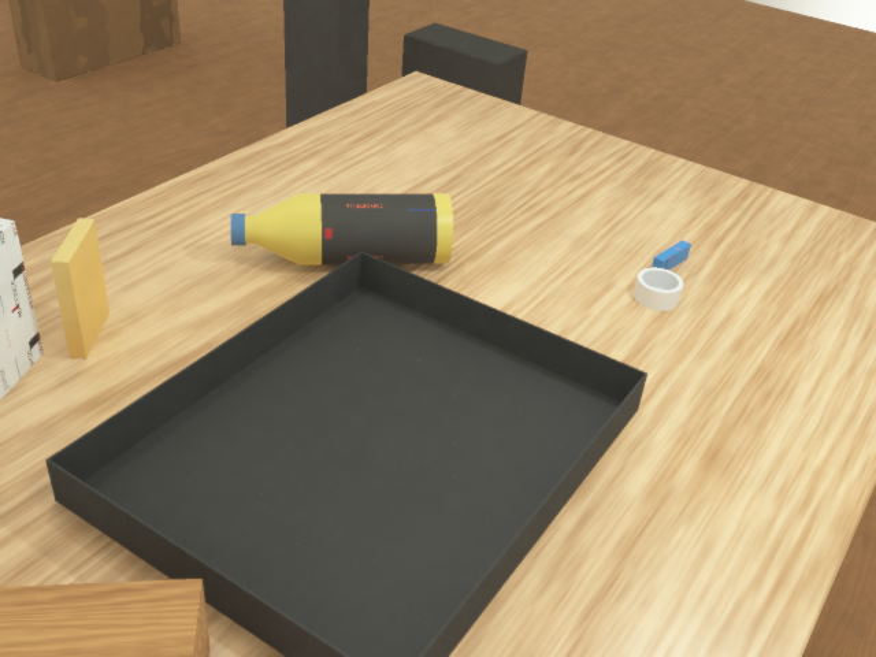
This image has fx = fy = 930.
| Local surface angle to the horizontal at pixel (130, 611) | 0 degrees |
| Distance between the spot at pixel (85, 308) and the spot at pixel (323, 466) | 24 centimetres |
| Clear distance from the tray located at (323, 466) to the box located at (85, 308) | 11 centimetres |
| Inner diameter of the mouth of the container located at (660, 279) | 3 centimetres |
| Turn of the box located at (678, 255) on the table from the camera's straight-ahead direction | 41 degrees |
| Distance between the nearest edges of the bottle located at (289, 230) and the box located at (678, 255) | 20 centimetres |
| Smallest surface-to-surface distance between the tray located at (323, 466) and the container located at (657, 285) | 14 centimetres |
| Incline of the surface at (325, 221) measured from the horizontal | 47 degrees |
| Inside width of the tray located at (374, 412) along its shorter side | 28 centimetres |
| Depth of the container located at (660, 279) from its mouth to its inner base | 2 centimetres |
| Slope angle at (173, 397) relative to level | 90 degrees |
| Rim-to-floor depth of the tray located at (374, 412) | 4 centimetres |
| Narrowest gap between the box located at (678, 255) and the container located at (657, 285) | 2 centimetres |
